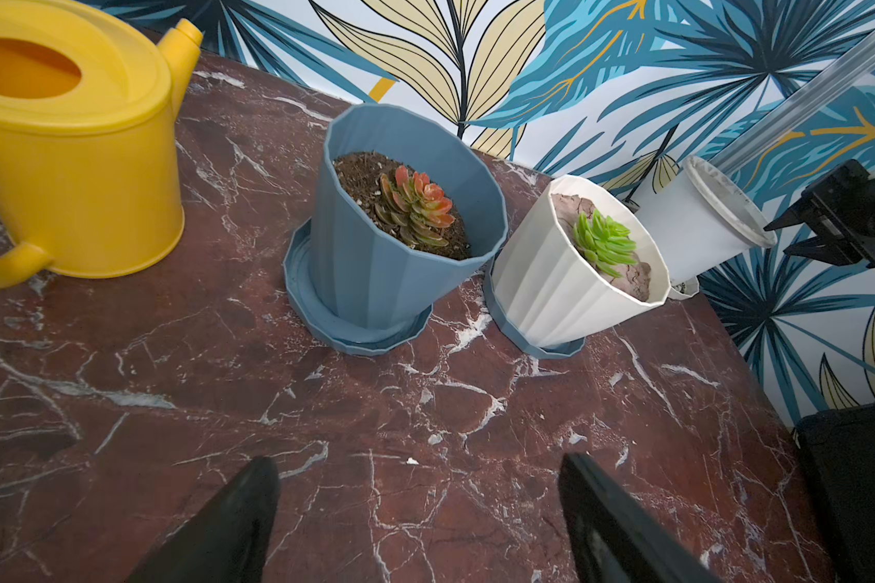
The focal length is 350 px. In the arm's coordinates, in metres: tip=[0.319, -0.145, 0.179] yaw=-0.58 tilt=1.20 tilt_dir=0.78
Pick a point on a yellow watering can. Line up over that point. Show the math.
Yellow watering can: at (48, 138)
Spot straight below the gripper: (291, 523)
Gap right in the image ≈ -0.153 m
Gap up in the image ≈ 0.121 m
Image right, in the arm's axes = (cos(yaw), sin(yaw)) = (cos(-0.58), sin(-0.58)) = (0.836, -0.548)
Image up, in the arm's axes = (-sin(yaw), cos(yaw)) = (0.548, 0.836)
Move = gap right × image right + gap up × image up = -0.153 × (0.836, -0.548) + 0.121 × (0.548, 0.836) = (-0.062, 0.185) m
Goal = tip + move = (0.319, -0.145) + (-0.062, 0.185) = (0.257, 0.040) m
Distance to move = √((-0.062)² + 0.185²) = 0.195 m
Lined up to begin with (within 0.02 m)? 0.195 ≥ 0.02, so no
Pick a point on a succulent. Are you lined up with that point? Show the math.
Succulent: at (414, 209)
Spot straight below the gripper: (291, 523)
Gap right in the image ≈ 0.027 m
Gap up in the image ≈ 0.165 m
Image right, in the arm's axes = (cos(yaw), sin(yaw)) = (cos(-0.58), sin(-0.58)) = (0.836, -0.548)
Image up, in the arm's axes = (-sin(yaw), cos(yaw)) = (0.548, 0.836)
Move = gap right × image right + gap up × image up = 0.027 × (0.836, -0.548) + 0.165 × (0.548, 0.836) = (0.113, 0.123) m
Goal = tip + move = (0.319, -0.145) + (0.113, 0.123) = (0.432, -0.022) m
Distance to move = √(0.113² + 0.123²) = 0.167 m
Lined up (within 0.02 m)? 0.167 ≥ 0.02, so no
